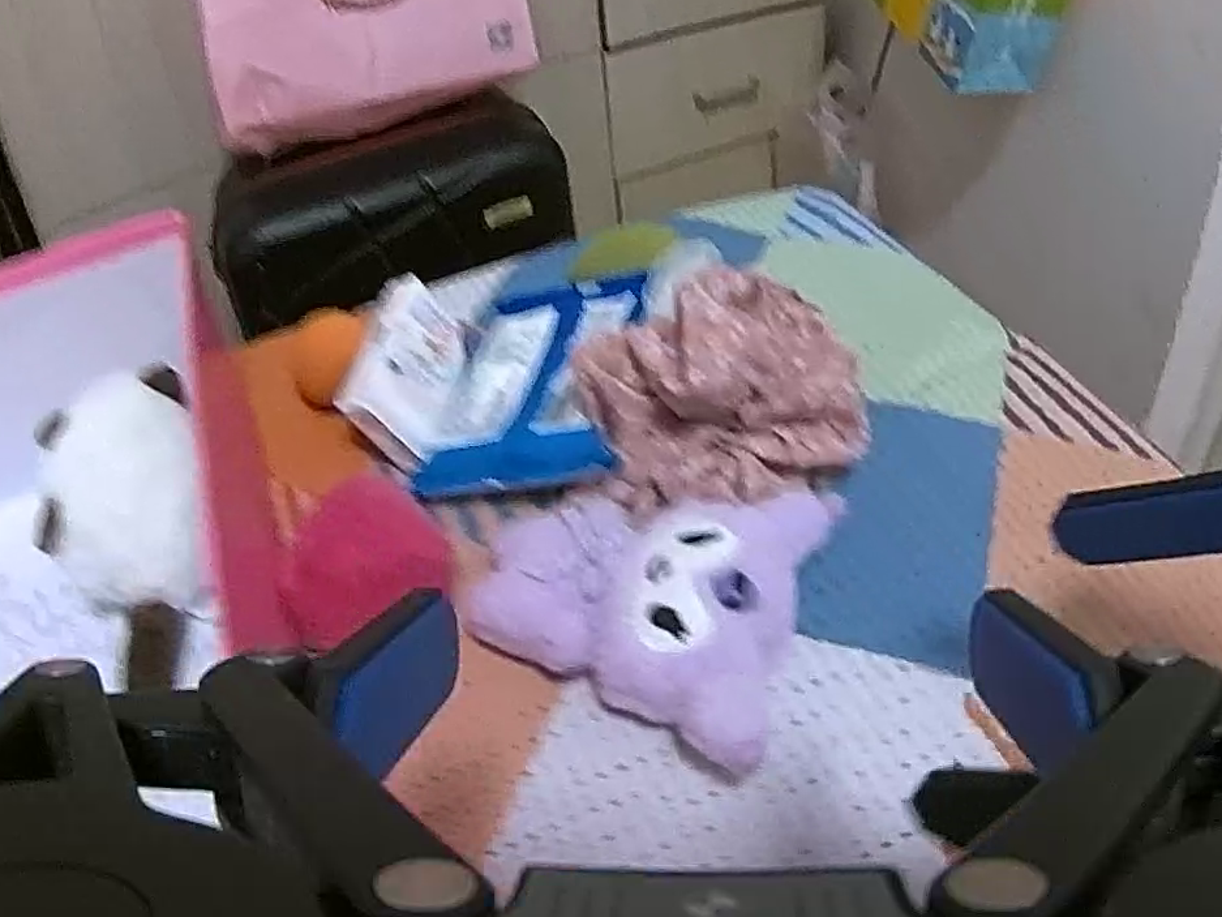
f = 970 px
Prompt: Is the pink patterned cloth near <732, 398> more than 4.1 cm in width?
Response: Yes

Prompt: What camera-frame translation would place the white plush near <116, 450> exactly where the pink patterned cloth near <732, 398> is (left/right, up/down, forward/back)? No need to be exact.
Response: Right: 21 cm, then up: 2 cm, then forward: 4 cm

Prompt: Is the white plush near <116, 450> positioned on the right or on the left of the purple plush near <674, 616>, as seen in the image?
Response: Left

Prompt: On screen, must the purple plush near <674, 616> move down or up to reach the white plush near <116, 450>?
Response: Up

